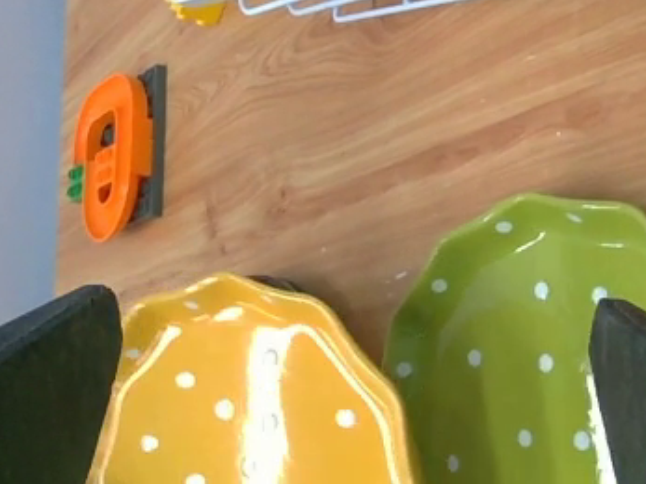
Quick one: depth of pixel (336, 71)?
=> I'd say 18.7 in.
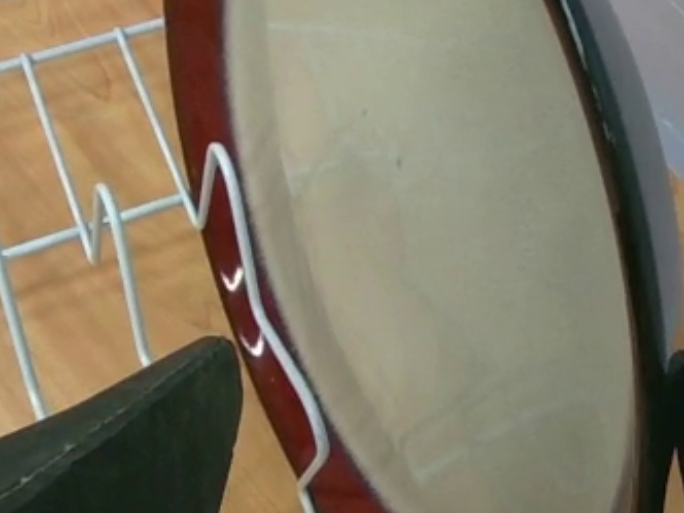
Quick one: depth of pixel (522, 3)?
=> I'd say 5.2 in.
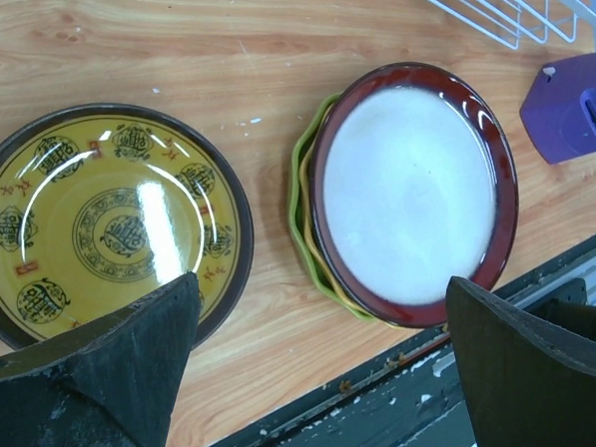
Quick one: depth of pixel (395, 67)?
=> I'd say 12.5 in.
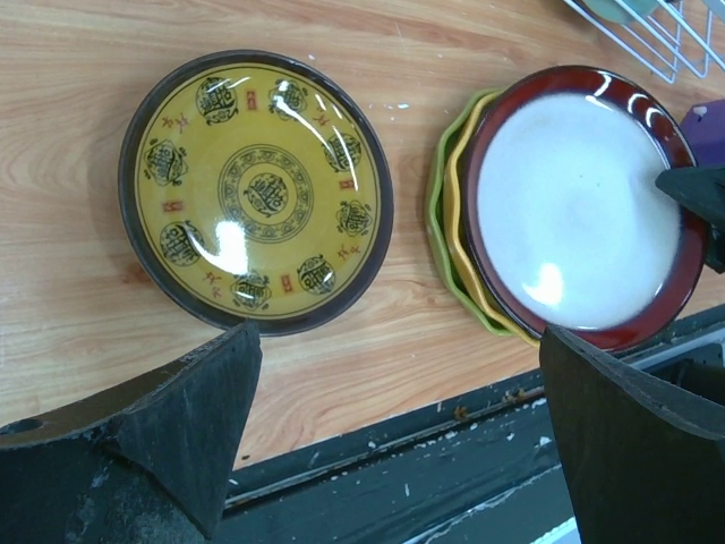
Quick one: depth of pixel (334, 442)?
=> I'd say 12.4 in.
